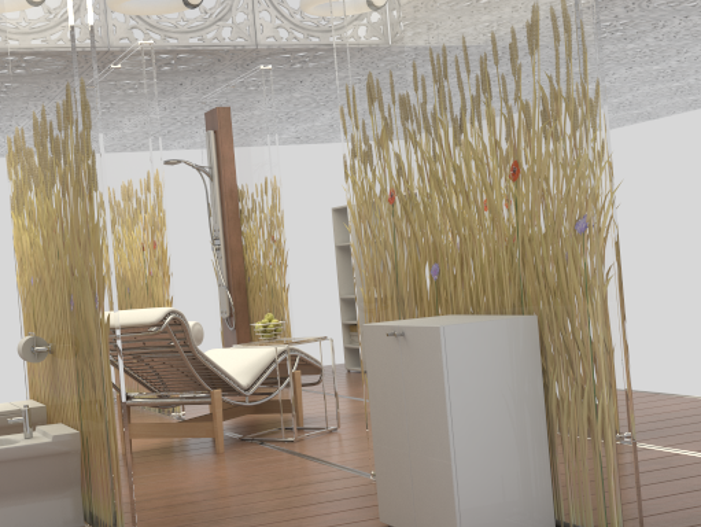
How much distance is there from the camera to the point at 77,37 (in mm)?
4570

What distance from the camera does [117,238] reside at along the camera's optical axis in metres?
9.36

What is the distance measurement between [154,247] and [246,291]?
2.18 metres

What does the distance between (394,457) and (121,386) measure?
1018 millimetres

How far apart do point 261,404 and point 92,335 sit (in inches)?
122

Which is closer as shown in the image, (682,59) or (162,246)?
(162,246)

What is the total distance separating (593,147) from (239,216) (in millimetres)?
6937

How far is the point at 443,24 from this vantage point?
14.4ft

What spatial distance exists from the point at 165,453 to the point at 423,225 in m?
2.66

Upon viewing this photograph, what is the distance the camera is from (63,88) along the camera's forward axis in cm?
453

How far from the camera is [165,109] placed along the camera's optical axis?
13.1 meters

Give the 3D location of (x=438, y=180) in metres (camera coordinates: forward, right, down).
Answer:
(4.53, 0.32, -0.31)

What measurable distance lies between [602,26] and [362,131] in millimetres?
5967

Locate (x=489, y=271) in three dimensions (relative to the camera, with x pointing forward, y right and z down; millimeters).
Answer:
(4246, 480, 26)

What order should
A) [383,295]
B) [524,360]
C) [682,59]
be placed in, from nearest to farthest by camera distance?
1. [524,360]
2. [383,295]
3. [682,59]

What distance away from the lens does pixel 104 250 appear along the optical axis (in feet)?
14.5

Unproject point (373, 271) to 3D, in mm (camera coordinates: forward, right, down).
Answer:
(5112, 97, 32)

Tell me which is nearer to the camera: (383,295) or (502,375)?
(502,375)

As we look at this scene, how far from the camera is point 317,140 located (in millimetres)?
17747

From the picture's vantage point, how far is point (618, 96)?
51.2ft

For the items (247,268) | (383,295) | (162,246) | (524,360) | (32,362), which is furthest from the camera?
(247,268)

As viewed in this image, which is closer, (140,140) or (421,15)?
(421,15)

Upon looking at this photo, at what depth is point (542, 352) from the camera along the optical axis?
156 inches
